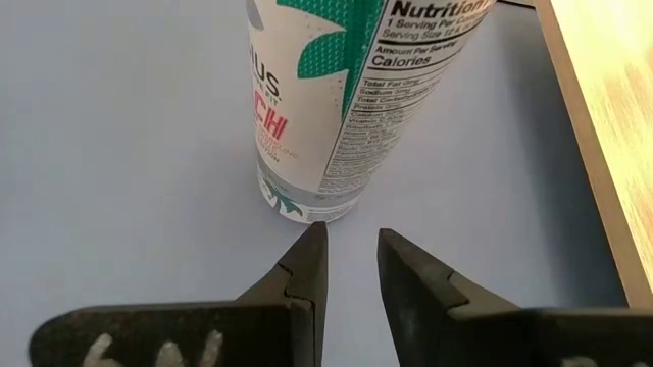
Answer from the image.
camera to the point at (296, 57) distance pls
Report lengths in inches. 2.9 in.
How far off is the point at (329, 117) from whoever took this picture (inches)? Its depth is about 3.5 in.
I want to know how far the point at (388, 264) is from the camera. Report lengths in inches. Close to 3.8 in.
